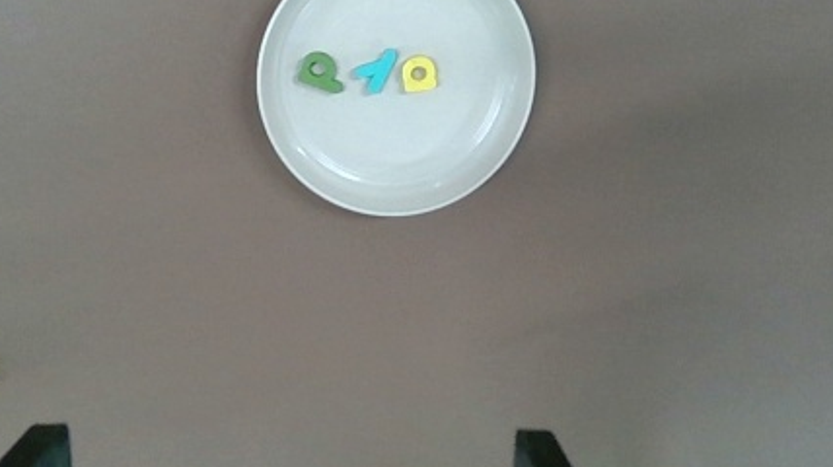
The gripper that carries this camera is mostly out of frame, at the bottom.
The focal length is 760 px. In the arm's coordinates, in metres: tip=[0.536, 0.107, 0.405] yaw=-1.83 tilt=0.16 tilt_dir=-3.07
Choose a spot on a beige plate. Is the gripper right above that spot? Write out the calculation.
Beige plate: pixel (394, 160)
Going straight down, the gripper lands at: (300, 110)
Error right in the picture ≈ 0.069 m
Error up in the picture ≈ -0.040 m
Picture right, in the arm's axes = (cos(yaw), sin(yaw)) = (cos(-1.83), sin(-1.83)) = (-0.256, -0.967)
Picture up, in the arm's axes = (-sin(yaw), cos(yaw)) = (0.967, -0.256)
Move = error right × picture right + error up × picture up = 0.069 × (-0.256, -0.967) + (-0.040) × (0.967, -0.256) = (-0.056, -0.056) m
Goal = tip + move = (0.536, 0.107) + (-0.056, -0.056) = (0.480, 0.051) m
Distance to move = √((-0.056)² + (-0.056)²) = 0.079 m
Lined up (within 0.02 m)? 0.079 ≥ 0.02, so no
